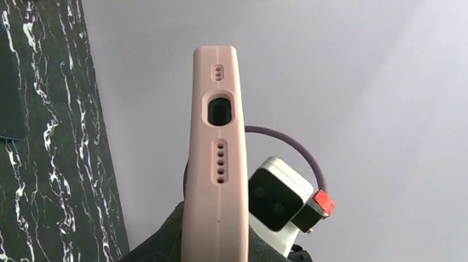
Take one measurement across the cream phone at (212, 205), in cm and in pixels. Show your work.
Real span ≈ 1.3 cm
Edge pixels: (185, 205), (247, 207)
Span in the image = √((247 - 185)² + (207 - 205)²) = 62 px
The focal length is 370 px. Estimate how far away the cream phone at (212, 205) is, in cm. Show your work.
Distance = focal length × real span / span in the image = 370 × 1.3 / 62 = 7.8 cm
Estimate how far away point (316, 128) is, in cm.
75.7
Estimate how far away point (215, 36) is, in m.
0.760
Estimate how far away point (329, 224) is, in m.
0.769
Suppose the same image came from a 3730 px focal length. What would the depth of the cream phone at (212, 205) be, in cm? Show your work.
Distance = focal length × real span / span in the image = 3730 × 1.3 / 62 = 78.2 cm
